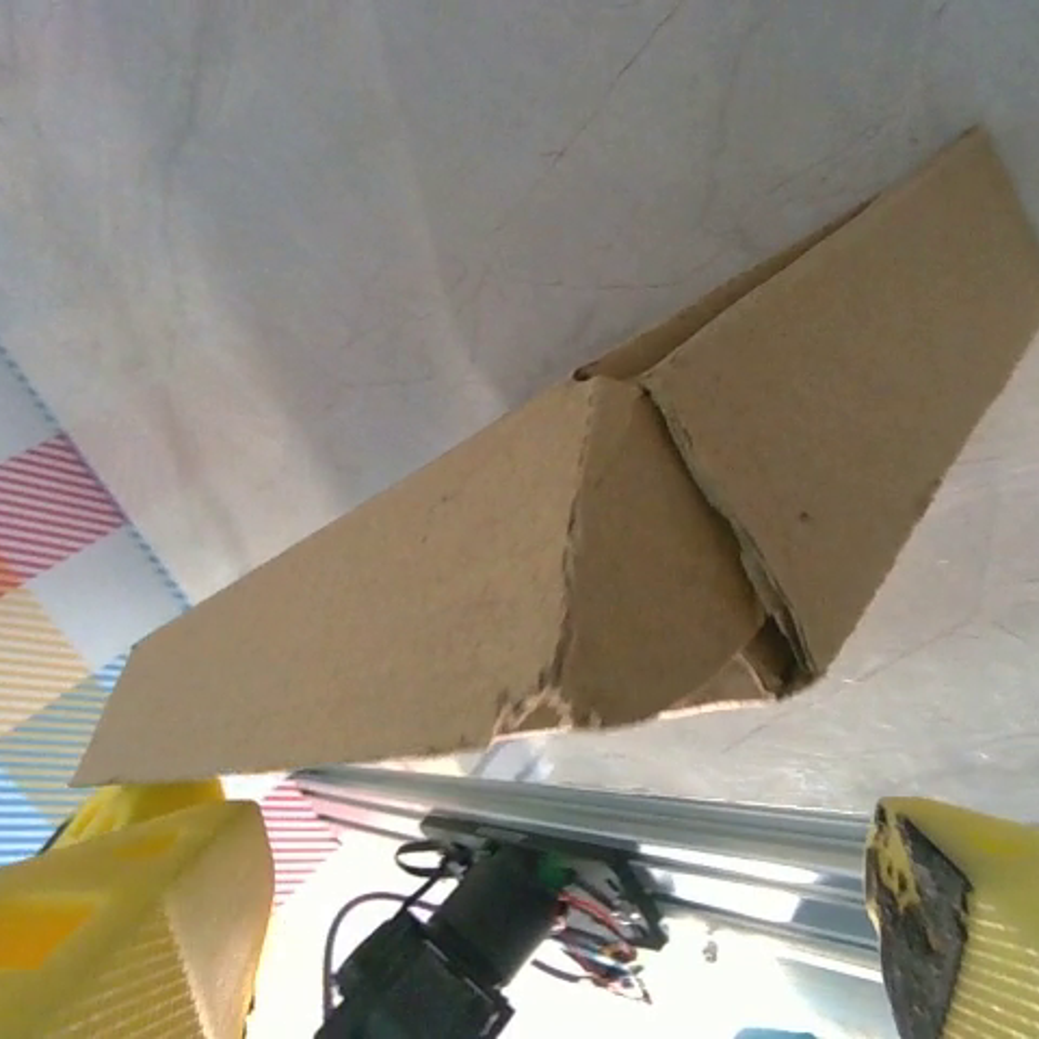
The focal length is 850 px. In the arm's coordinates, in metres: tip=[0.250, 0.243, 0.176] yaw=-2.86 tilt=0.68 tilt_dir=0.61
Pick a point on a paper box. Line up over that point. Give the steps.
Paper box: pixel (704, 503)
Spot straight below the gripper: (690, 693)
Gap right in the picture ≈ -0.004 m
Gap up in the picture ≈ 0.024 m
Picture right, in the arm's axes = (cos(yaw), sin(yaw)) = (cos(-2.86), sin(-2.86)) = (-0.961, -0.278)
Picture up, in the arm's axes = (-sin(yaw), cos(yaw)) = (0.278, -0.961)
Move = gap right * picture right + gap up * picture up = -0.004 * (-0.961, -0.278) + 0.024 * (0.278, -0.961) = (0.011, -0.022) m
Goal = tip + move = (0.250, 0.243) + (0.011, -0.022) = (0.261, 0.221) m
Length of the move = sqrt(0.011^2 + (-0.022)^2) = 0.025 m
Lined up before the move (within 0.02 m)? 0.025 >= 0.02, so no
